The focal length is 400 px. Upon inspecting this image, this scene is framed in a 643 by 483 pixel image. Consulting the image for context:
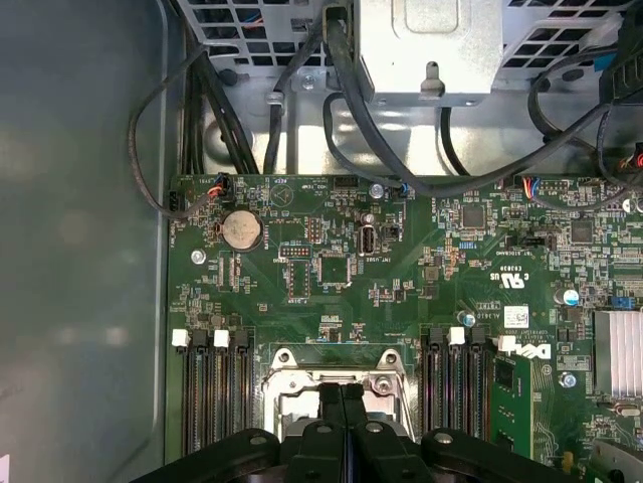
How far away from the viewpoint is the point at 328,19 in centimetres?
15.5

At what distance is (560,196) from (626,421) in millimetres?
122

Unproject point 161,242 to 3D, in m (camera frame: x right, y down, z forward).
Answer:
(-0.082, -0.002, 0.208)

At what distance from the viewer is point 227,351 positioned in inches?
7.80

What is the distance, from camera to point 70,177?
0.438 ft

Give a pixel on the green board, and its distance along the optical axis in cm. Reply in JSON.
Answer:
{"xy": [332, 303], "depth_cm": 21.0}

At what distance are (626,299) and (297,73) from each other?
21.0 centimetres

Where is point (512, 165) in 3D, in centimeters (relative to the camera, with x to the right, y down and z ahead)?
(9.9, -4.1, 20.3)

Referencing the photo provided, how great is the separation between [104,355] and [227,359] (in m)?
0.06

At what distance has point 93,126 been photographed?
14.7 centimetres

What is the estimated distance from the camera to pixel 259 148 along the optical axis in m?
0.23

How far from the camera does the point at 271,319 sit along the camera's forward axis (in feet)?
0.69

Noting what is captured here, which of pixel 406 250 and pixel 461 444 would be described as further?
pixel 406 250

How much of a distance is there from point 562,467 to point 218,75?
0.924ft

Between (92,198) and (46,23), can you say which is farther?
(92,198)

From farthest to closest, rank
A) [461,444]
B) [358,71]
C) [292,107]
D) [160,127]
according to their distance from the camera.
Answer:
[292,107]
[160,127]
[358,71]
[461,444]

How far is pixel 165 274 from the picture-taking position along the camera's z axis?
0.21 metres

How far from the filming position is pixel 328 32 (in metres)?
0.15
